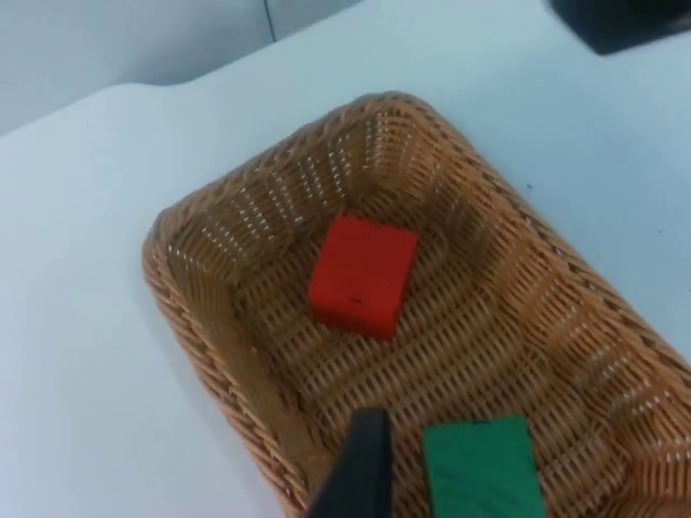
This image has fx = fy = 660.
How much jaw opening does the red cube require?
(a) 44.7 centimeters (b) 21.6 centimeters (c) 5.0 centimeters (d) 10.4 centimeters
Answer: c
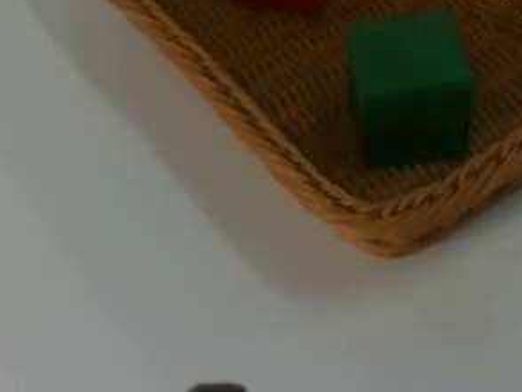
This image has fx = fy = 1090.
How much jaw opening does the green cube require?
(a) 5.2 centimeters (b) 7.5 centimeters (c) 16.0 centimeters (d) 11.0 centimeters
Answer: a
